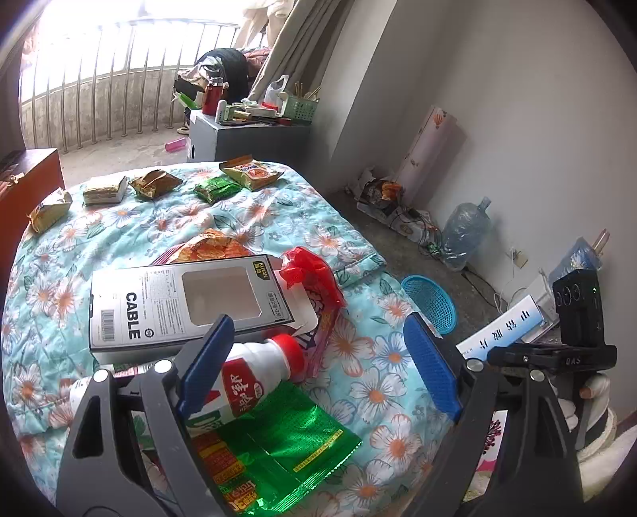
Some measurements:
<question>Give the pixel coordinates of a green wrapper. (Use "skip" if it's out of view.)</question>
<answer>column 287, row 446</answer>
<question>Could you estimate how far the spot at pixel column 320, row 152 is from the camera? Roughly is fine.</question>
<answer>1.4 m.</answer>
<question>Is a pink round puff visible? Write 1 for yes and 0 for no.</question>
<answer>0</answer>
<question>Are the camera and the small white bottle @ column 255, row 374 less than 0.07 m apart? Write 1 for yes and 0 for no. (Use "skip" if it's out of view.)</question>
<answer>0</answer>
